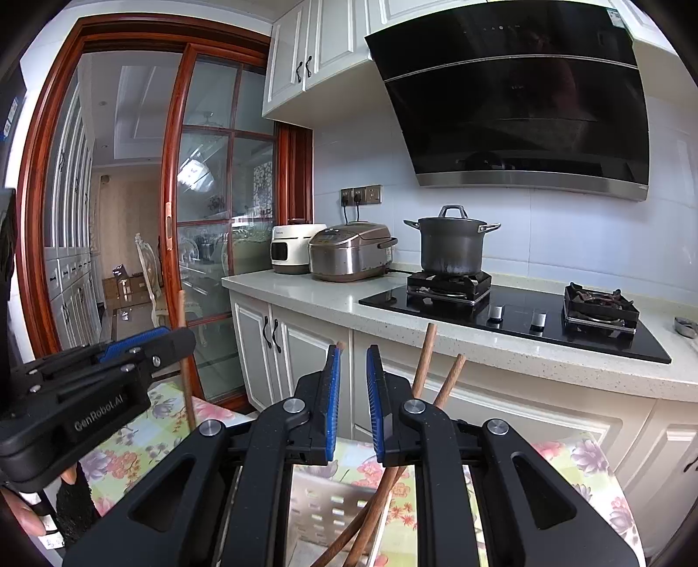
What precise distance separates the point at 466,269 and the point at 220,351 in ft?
4.342

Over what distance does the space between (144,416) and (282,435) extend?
18.73 inches

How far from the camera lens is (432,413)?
76mm

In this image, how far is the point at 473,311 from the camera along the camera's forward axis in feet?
1.996

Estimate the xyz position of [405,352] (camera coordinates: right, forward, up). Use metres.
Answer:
(0.122, 0.577, -0.141)

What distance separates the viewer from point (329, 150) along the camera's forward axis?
1.383 meters

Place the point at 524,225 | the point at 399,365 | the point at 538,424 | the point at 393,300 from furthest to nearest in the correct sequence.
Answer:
the point at 524,225 > the point at 393,300 > the point at 399,365 > the point at 538,424

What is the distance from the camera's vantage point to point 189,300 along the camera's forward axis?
1200 millimetres

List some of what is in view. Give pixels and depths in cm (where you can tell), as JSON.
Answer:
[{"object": "glass sliding door", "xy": [210, 218]}, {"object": "hob", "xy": [515, 314], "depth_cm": 56.0}, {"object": "counter", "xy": [332, 301], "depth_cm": 75.0}, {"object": "grey pot", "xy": [452, 244], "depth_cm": 68.4}, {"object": "rice cooker", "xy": [351, 253], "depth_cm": 96.2}, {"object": "white appliance", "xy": [290, 248], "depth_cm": 114.7}]

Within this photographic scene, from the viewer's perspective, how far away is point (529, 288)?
32.69 inches

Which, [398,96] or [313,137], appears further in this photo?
[313,137]

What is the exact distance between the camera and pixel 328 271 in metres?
0.990

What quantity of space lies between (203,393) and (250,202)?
112.0 centimetres

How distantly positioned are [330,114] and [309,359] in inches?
47.06

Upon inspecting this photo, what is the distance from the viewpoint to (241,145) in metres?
1.264

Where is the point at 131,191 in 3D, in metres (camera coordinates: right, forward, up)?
(-4.329, 3.723, 1.911)

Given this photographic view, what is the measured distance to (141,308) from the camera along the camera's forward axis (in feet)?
11.344

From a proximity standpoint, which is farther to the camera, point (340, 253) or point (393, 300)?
point (340, 253)
